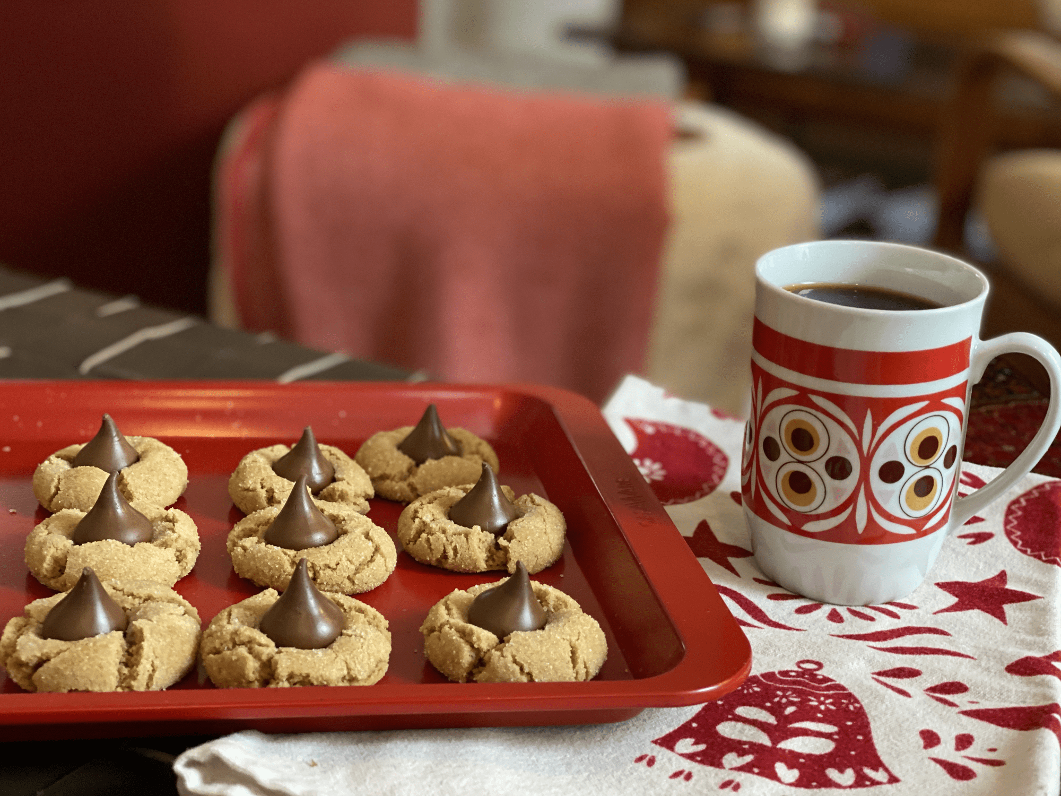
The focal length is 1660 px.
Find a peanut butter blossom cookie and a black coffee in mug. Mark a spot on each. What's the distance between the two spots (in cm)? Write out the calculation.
Peanut butter blossom cookie: pixel (297, 639), depth ~ 50.9 cm
Black coffee in mug: pixel (861, 296), depth ~ 58.0 cm
Gap in the image plane ~ 21.6 cm
Depth gap = 58.0 - 50.9 = 7.1 cm
Straight-line distance = sqrt(gap in the image plane**2 + depth gap**2) = sqrt(21.6**2 + 7.1**2) = 22.7 cm
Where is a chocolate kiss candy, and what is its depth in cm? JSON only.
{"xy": [302, 614], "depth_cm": 51.1}
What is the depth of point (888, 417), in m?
0.544
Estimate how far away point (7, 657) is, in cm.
50.3
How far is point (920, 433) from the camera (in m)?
0.548
